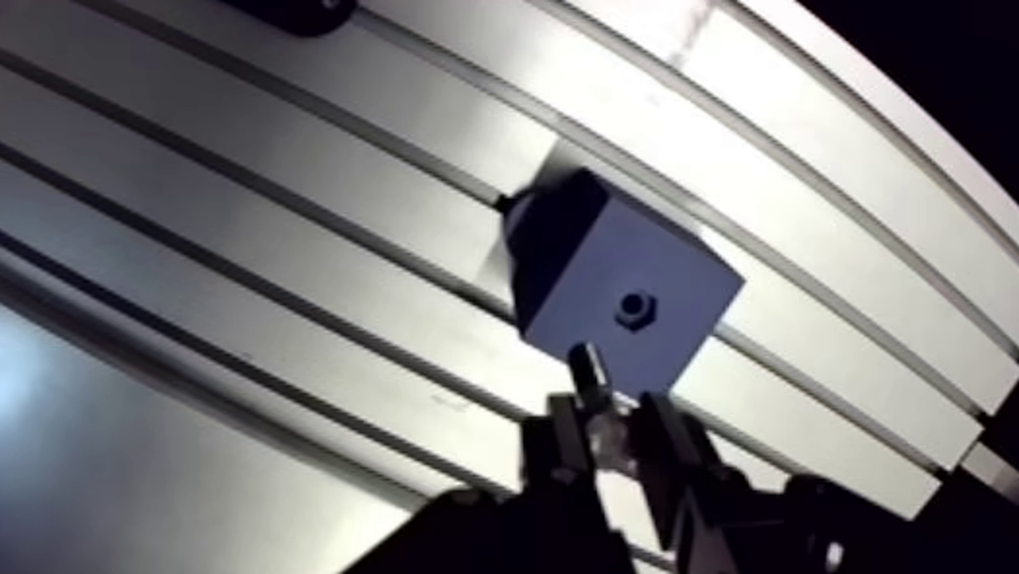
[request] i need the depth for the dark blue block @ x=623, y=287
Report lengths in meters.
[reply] 0.316
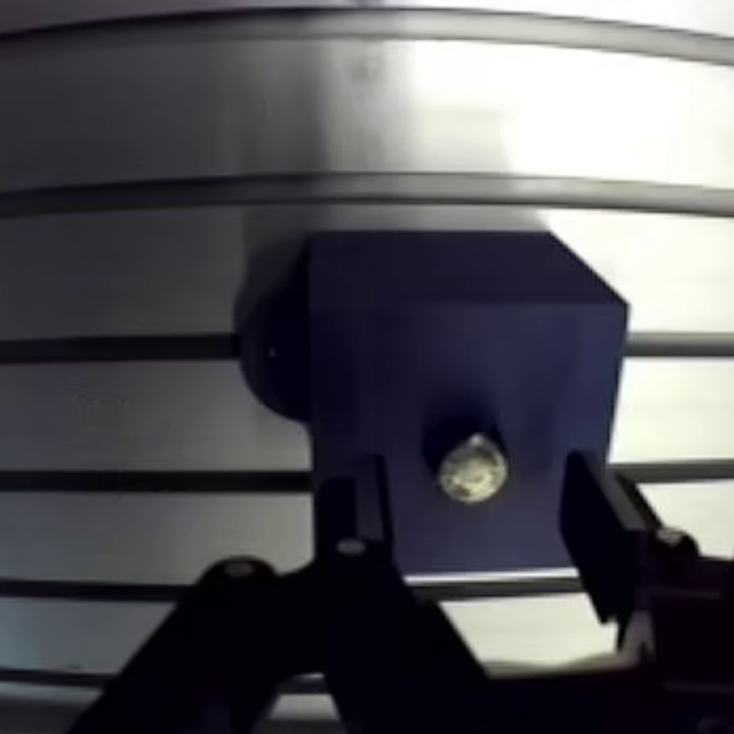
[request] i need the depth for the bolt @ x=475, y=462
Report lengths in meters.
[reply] 0.183
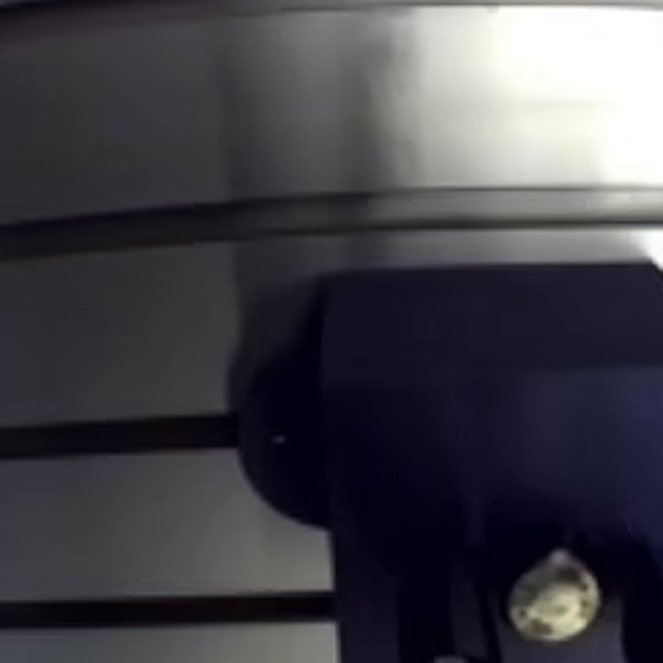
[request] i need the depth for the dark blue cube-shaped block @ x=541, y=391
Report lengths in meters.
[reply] 0.169
